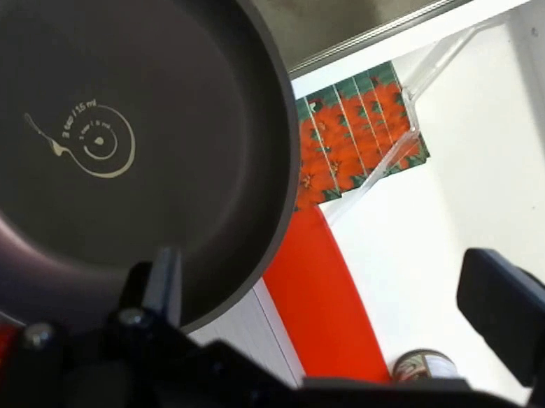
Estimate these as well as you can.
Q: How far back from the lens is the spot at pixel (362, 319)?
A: 61.4cm
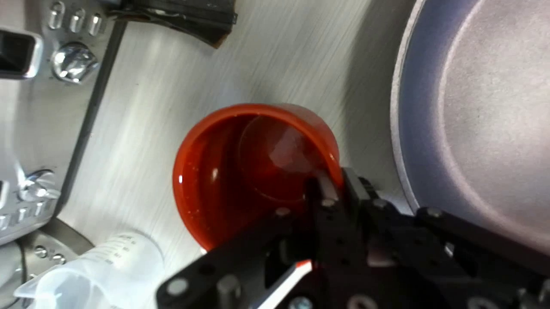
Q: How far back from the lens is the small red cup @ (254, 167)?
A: 23.4cm
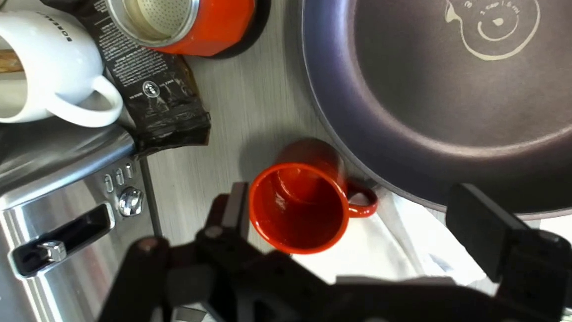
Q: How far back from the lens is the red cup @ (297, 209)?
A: 39.7cm
